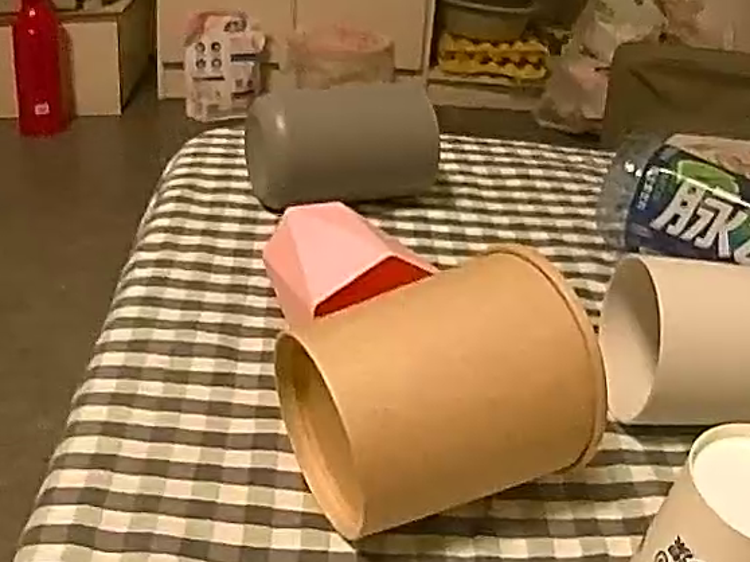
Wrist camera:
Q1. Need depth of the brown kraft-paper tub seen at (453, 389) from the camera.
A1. 24.2 cm

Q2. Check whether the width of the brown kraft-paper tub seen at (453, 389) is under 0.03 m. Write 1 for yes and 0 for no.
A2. 0

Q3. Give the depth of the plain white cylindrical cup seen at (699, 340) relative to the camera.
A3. 29.2 cm

